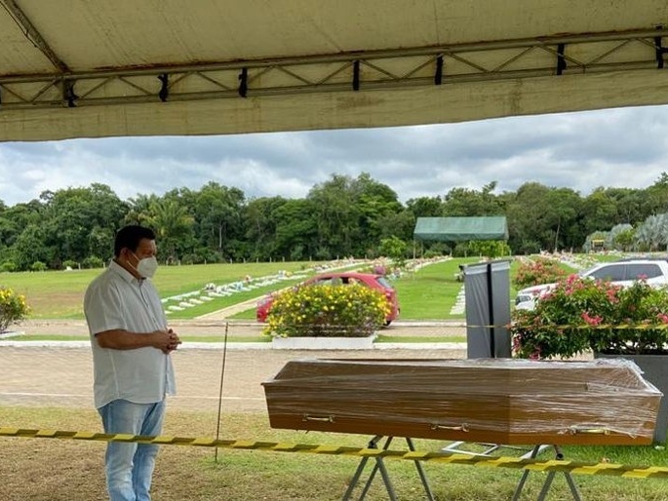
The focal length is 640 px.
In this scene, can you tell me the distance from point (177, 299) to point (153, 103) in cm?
1892

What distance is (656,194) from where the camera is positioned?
219ft

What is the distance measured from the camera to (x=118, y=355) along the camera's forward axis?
3.04 metres

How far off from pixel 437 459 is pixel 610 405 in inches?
28.4

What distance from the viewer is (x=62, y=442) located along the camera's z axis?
18.3 feet

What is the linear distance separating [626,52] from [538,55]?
56cm

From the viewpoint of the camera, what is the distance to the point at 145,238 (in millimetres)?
3202

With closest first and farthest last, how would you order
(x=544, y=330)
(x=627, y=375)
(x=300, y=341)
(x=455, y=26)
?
(x=627, y=375)
(x=455, y=26)
(x=544, y=330)
(x=300, y=341)

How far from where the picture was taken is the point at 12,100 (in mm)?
5174

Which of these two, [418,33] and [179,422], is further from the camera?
[179,422]

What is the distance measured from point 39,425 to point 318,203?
50.2 metres

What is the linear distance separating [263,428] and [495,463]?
3.73m

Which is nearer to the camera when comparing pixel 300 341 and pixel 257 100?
pixel 257 100

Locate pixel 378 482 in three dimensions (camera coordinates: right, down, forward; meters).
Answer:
(0.30, 1.55, 4.26)

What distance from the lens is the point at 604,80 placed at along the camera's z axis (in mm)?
4292

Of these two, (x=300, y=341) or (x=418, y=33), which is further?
(x=300, y=341)

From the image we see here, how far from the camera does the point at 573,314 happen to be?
553 centimetres

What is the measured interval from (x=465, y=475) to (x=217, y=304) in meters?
18.4

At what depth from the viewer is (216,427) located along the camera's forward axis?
20.0 ft

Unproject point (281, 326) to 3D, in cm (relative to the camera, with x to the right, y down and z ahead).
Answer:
(-100, 144, 1222)

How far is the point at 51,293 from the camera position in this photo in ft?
98.6

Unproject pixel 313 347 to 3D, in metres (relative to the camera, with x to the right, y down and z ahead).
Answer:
(-0.38, 1.79, 11.80)

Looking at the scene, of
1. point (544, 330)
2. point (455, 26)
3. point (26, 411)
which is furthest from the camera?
point (26, 411)
